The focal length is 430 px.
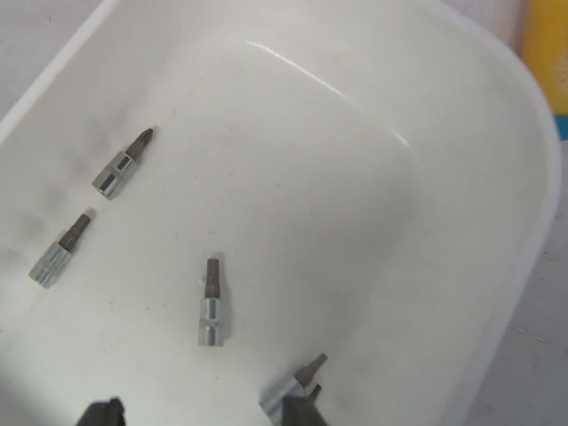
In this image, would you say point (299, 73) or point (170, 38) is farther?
point (299, 73)

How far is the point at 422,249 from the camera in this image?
209 millimetres

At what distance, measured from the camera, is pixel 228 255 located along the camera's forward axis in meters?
0.199

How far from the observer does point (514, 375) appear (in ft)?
0.712

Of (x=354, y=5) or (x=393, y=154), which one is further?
(x=393, y=154)

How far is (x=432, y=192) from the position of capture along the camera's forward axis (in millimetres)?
216

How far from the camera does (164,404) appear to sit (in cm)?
18.2

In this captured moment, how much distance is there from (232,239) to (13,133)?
103 millimetres

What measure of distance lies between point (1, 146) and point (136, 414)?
11.5 centimetres

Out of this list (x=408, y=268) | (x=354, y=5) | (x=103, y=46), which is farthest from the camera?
(x=408, y=268)

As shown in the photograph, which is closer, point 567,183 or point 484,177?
point 484,177

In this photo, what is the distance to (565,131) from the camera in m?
0.228

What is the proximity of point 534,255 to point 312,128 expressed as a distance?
102mm

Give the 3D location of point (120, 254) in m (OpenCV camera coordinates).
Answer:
(-0.075, 0.018, 0.189)

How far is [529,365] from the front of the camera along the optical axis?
0.219 metres

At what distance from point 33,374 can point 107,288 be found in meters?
0.045

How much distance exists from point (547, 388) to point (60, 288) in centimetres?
21.5

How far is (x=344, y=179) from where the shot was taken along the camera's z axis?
21.6cm

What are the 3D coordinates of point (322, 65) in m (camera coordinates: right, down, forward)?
(0.017, -0.067, 0.214)

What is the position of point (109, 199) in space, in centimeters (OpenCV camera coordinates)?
(-8.1, -0.6, 19.0)

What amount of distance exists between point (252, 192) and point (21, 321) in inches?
4.61

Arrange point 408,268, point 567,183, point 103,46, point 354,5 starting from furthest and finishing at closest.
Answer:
1. point 567,183
2. point 408,268
3. point 354,5
4. point 103,46

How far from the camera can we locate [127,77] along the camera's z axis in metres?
0.181
